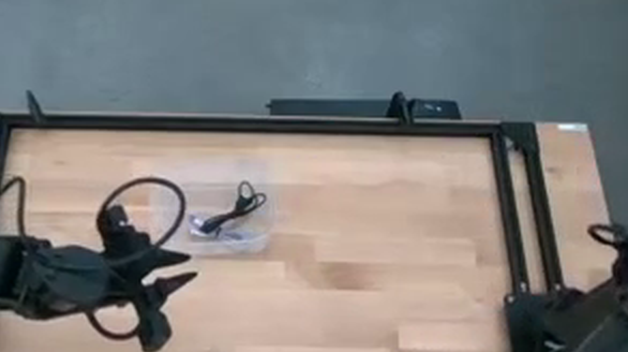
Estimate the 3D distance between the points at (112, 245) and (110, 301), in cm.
6.9
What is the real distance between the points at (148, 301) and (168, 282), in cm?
4.5
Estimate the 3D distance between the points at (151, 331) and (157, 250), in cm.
11.6
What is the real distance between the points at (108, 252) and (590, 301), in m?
0.573
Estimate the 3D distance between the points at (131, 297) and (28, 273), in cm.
13.1
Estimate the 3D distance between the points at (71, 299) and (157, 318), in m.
0.124
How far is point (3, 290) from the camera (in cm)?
72.6
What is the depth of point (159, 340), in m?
0.777
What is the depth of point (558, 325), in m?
0.893
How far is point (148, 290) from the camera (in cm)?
80.7
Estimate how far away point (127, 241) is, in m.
0.758
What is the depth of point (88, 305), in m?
0.780
